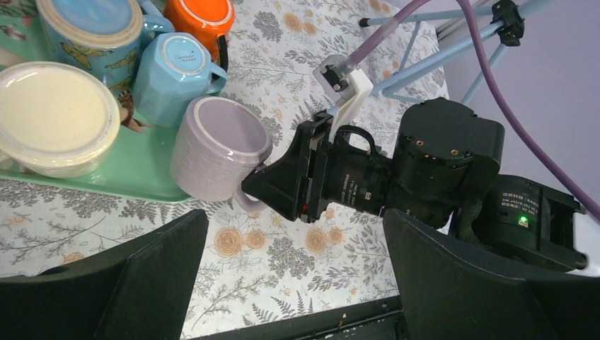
Guess how far the green tray located at (134, 170) is from the lens. A rough figure will do. Tell me briefly. 374 mm from the camera.
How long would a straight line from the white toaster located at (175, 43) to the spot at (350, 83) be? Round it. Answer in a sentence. I can't answer that: there isn't a white toaster in the photo.
If I drew a straight line from the spot at (218, 154) to the spot at (54, 204), how long would it be? A rough figure will do. Tell me briefly. Best guess: 197 mm.
